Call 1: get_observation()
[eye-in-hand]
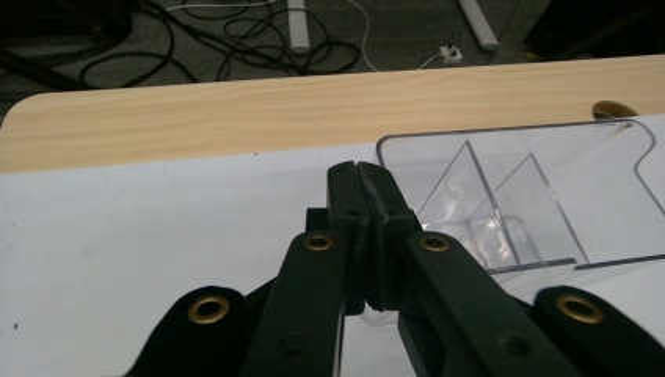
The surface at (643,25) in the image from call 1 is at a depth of 100.5 cm.
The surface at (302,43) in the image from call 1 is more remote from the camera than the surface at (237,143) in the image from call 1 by 97.0 cm.
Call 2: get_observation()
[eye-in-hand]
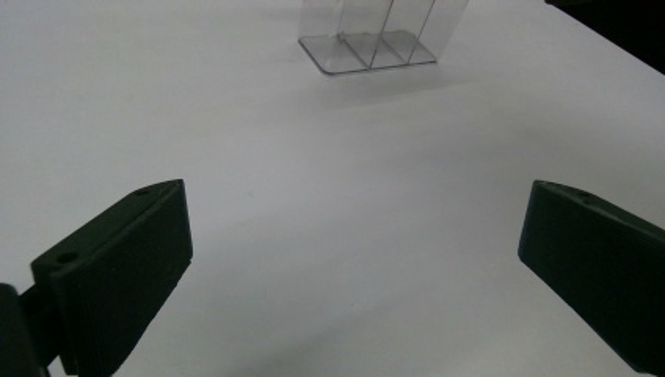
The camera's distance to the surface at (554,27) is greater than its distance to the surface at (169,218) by 38.4 cm.
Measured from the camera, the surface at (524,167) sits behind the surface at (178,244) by 17.0 cm.
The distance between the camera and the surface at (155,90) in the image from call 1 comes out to 30.7 cm.
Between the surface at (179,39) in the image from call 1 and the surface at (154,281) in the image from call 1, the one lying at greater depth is the surface at (179,39) in the image from call 1.
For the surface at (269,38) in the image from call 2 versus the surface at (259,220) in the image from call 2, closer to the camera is the surface at (259,220) in the image from call 2.
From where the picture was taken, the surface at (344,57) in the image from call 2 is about 27.0 cm away.
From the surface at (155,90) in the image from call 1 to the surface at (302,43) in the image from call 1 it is 104.9 cm.
